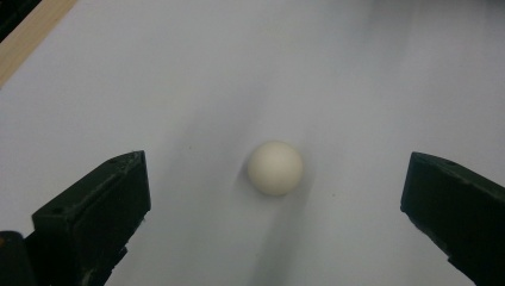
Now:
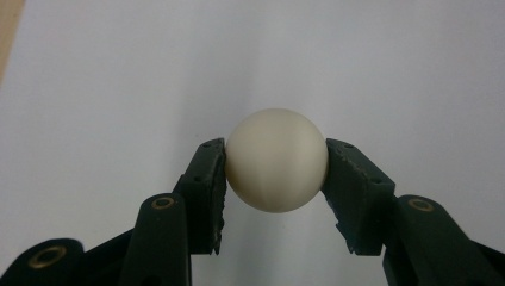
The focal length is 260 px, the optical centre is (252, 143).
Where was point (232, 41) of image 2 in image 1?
[243, 73]
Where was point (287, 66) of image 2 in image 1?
[288, 103]
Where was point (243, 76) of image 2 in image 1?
[246, 104]
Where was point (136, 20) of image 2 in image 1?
[162, 41]
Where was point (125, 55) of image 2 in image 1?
[143, 66]
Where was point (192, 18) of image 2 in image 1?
[212, 49]
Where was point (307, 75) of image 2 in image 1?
[305, 114]
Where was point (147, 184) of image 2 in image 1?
hidden
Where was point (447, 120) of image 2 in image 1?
hidden
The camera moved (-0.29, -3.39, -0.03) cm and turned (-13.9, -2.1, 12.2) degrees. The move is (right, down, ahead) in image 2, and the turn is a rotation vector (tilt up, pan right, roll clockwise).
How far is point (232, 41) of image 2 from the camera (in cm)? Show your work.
Same point in image 1: (243, 73)
Lens distortion: small
With the camera's turn undone = (243, 73) rotated by (13.9, 2.1, -12.2) degrees = (229, 3)
Disparity in y = 3 - 41 = -38 px
Pixels from centre = 3 - 143 = -140 px
Depth = (focal length · move down - pixels from centre · move ahead) / disparity = (260 · (-3.39) - (-140) · (-0.03)) / (-38) = (-881.4 - 4.2) / (-38) = -885.6 / (-38) = 23.3 cm
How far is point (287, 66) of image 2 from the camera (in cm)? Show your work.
Same point in image 1: (288, 103)
Lens distortion: small
With the camera's turn undone = (288, 103) rotated by (13.9, 2.1, -12.2) degrees = (284, 26)
Disparity in y = 26 - 66 = -40 px
Pixels from centre = 26 - 143 = -117 px
Depth = (focal length · move down - pixels from centre · move ahead) / disparity = (260 · (-3.39) - (-117) · (-0.03)) / (-40) = (-881.4 - 3.51) / (-40) = -884.91 / (-40) = 22.1 cm
